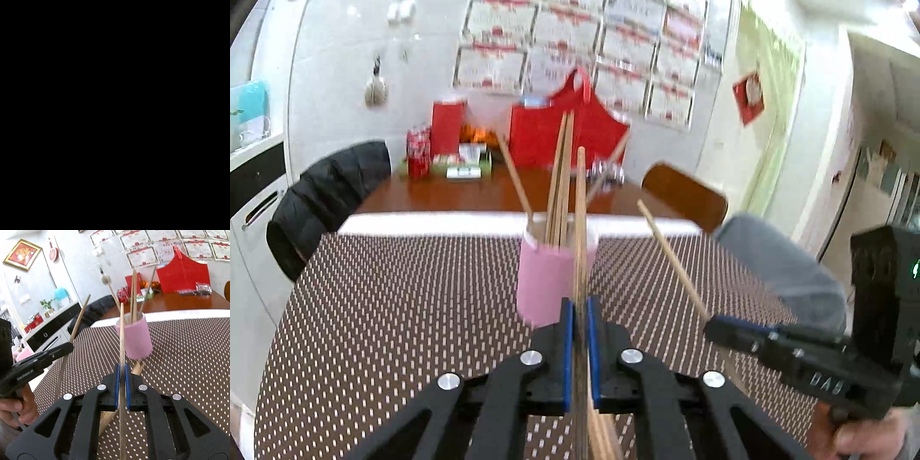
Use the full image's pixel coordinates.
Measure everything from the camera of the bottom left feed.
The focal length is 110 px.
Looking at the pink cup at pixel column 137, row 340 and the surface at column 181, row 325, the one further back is the surface at column 181, row 325.
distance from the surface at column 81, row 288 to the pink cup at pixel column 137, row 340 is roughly 131.2 cm
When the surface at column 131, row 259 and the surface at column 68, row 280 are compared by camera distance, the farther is the surface at column 68, row 280.
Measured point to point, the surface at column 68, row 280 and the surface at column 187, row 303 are 143.2 cm apart.
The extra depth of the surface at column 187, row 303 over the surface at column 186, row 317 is 10.0 cm.
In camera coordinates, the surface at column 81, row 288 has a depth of 124.2 cm.
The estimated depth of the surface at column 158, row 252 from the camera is 62.6 cm.
